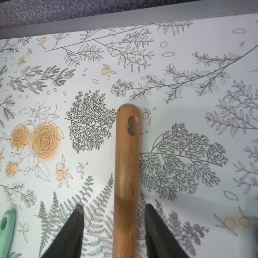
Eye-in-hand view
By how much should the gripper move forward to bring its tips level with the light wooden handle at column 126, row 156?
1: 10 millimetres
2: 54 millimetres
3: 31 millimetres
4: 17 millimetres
3

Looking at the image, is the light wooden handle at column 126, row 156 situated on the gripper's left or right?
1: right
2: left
1

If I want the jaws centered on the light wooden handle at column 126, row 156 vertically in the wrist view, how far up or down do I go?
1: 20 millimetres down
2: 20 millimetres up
2

